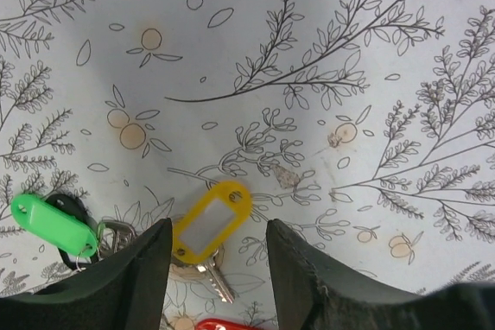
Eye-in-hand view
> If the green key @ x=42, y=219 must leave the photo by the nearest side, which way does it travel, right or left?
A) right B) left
B
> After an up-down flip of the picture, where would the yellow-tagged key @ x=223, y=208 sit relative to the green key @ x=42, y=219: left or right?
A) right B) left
A
